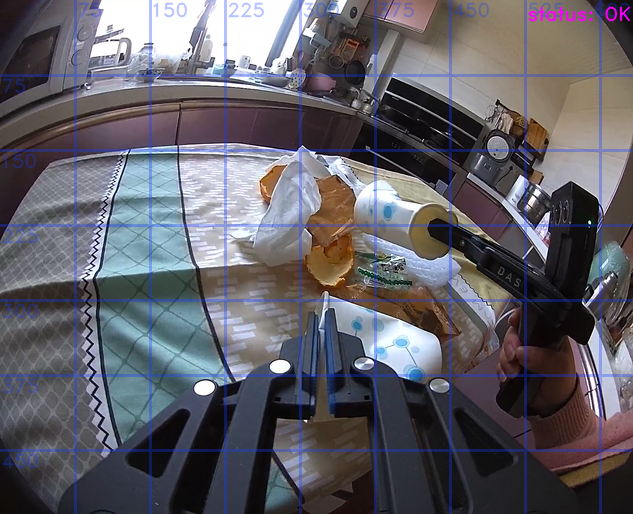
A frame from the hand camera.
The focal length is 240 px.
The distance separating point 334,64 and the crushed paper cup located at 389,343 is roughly 91.5 inches.
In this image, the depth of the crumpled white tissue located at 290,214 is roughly 7.1 inches.
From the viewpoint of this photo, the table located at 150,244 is 7.1 inches away.
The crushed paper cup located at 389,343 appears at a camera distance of 5.1 inches.
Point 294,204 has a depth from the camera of 7.0 inches.
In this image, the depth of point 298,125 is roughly 42.6 inches.
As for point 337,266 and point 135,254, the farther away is point 337,266.
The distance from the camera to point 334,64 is 65.7 inches.
